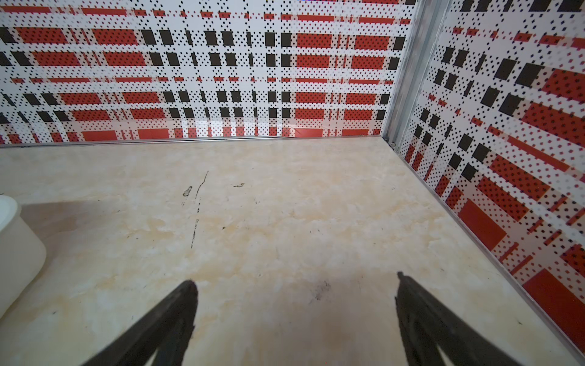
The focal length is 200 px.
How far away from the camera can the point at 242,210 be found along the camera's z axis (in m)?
0.29

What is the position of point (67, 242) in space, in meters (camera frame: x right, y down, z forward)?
(-0.278, 0.070, 0.253)

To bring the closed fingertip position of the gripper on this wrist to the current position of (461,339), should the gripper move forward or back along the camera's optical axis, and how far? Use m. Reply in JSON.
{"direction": "back", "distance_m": 0.041}

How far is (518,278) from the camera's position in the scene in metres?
0.26

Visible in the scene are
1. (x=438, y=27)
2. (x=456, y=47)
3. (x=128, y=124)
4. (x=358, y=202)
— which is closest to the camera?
(x=358, y=202)

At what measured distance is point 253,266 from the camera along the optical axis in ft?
0.74

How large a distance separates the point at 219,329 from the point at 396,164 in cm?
35.8

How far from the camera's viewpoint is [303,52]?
392mm

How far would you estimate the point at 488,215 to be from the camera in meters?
0.29

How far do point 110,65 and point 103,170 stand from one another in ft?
0.60

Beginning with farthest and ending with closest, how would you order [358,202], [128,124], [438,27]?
1. [128,124]
2. [438,27]
3. [358,202]

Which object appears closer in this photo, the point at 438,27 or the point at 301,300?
the point at 301,300

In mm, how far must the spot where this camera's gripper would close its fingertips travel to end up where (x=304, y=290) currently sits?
122

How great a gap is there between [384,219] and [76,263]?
1.221 feet

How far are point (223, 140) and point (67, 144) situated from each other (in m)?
0.33

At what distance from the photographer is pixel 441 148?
1.204 ft

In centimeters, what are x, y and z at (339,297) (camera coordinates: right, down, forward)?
(4.6, 10.5, 20.0)

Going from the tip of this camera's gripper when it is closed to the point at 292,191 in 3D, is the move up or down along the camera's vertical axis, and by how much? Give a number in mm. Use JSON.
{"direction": "up", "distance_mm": 36}

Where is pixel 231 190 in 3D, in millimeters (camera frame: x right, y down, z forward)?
(-97, 14, 328)

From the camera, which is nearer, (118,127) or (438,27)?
(438,27)

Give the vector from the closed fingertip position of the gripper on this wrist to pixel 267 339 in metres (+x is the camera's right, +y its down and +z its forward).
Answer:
(-0.022, 0.075, 0.080)

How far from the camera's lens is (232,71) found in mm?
401

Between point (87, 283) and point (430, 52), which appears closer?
point (87, 283)

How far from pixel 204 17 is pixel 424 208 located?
457 mm

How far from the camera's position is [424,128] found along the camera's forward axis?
16.04 inches

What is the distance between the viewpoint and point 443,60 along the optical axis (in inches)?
13.92

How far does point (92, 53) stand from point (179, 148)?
0.655ft
